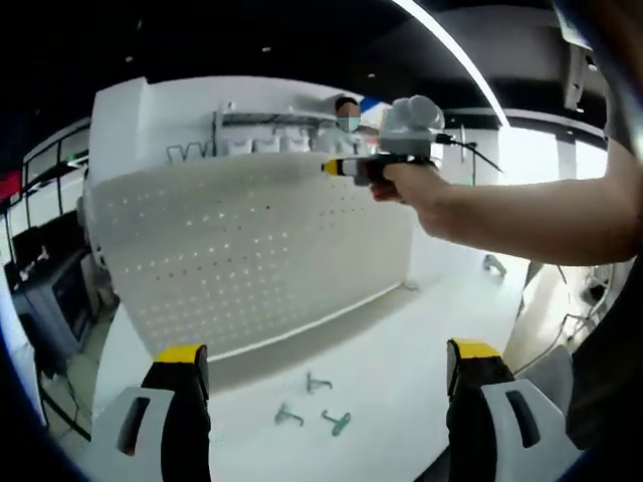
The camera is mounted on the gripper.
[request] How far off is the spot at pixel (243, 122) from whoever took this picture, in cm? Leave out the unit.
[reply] 210.9
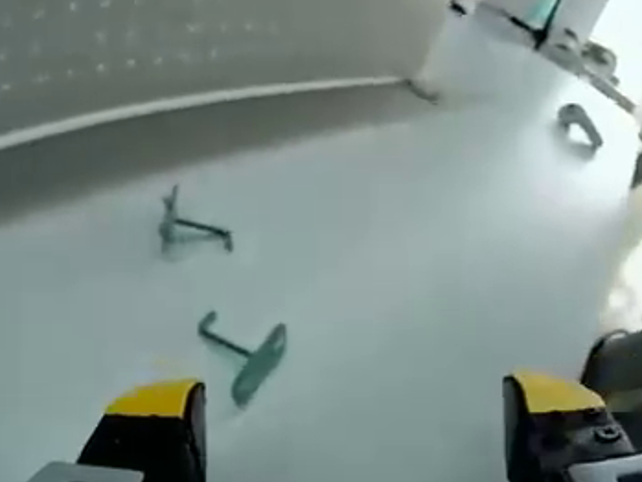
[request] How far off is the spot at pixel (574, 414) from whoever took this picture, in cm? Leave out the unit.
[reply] 7.8
